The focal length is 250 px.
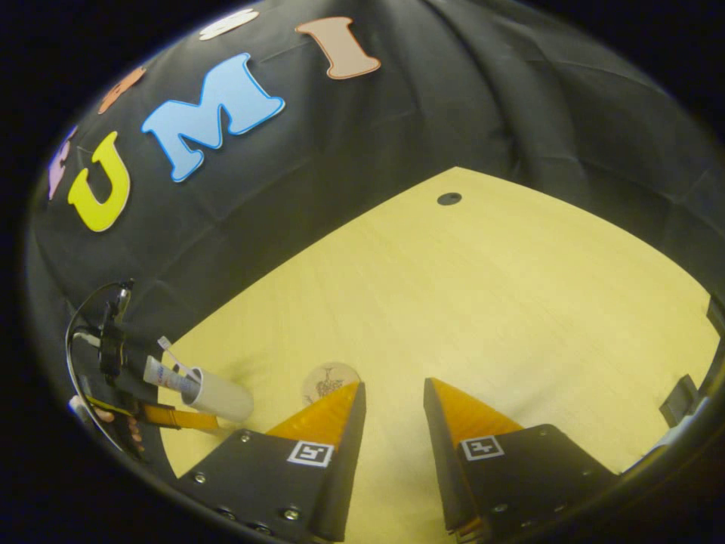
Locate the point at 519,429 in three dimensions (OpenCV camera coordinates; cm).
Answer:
(6.5, 7.7, 6.6)

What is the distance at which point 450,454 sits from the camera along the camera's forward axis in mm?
64

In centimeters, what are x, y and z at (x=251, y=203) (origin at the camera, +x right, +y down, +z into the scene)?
(-28.3, -19.5, 54.7)

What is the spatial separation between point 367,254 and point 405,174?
31.1 cm

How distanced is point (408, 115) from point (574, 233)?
50.5 cm

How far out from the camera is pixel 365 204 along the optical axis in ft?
2.076

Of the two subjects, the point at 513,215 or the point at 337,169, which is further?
the point at 337,169

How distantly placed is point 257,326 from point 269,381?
0.160 m

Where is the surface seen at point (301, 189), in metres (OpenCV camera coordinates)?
(-0.155, -0.233, 0.562)

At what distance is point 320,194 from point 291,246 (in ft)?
0.588

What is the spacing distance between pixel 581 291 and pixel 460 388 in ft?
0.692

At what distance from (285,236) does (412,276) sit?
0.396m

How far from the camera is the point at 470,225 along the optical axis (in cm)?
40.7

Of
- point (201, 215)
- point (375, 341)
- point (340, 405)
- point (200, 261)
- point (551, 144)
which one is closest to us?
point (340, 405)

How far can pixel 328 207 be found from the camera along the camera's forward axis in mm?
610

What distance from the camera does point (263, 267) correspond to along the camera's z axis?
65.7 centimetres

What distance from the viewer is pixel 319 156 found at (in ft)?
1.716

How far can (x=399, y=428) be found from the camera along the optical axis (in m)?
0.211

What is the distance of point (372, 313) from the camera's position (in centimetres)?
35.8

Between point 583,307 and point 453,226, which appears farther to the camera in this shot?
point 453,226

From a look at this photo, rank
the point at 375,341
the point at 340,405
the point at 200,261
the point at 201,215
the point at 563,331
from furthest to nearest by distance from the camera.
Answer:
1. the point at 200,261
2. the point at 201,215
3. the point at 375,341
4. the point at 563,331
5. the point at 340,405

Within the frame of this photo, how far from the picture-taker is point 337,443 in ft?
0.251
